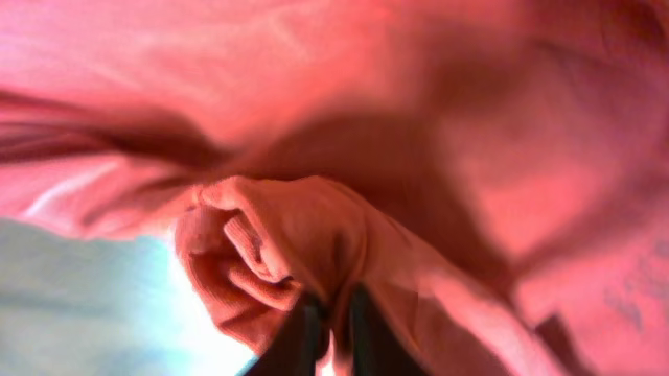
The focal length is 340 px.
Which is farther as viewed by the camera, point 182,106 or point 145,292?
point 145,292

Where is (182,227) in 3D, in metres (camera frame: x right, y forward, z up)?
(-0.069, 0.157, -0.019)

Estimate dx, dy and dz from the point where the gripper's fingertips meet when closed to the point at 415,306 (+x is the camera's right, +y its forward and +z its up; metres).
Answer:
(0.036, 0.050, -0.017)

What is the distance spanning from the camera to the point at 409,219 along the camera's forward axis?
6.14 inches

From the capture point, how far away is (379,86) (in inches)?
5.85

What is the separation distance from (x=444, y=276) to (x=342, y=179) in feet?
0.204

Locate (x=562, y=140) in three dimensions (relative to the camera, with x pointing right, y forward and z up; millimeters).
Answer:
(99, 144, 20)

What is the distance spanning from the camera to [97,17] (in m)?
0.152

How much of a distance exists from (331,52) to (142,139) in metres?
0.099

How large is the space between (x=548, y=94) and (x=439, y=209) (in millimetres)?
66

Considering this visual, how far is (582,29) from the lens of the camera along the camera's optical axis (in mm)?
136

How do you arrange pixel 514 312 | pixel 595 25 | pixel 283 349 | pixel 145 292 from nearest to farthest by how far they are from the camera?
pixel 283 349 < pixel 595 25 < pixel 514 312 < pixel 145 292

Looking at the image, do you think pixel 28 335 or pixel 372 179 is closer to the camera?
pixel 372 179

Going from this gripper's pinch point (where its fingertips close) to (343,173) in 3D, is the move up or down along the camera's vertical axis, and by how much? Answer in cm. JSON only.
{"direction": "up", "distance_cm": 4.1}

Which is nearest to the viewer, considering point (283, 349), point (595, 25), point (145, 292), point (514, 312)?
point (283, 349)

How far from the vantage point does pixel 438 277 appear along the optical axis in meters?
0.147

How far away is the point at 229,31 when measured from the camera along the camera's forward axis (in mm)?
150

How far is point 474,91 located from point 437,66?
19 millimetres

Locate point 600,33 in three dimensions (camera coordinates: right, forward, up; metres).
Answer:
(0.108, 0.135, 0.061)

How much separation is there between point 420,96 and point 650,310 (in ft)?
0.477

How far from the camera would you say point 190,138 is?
16.0 cm

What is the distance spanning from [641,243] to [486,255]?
67 mm

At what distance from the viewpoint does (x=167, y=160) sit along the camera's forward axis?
163 mm

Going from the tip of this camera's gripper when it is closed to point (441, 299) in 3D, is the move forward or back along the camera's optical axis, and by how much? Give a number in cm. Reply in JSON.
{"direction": "forward", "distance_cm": 5.3}

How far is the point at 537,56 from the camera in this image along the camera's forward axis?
13.9 cm

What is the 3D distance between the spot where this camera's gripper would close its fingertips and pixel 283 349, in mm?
32
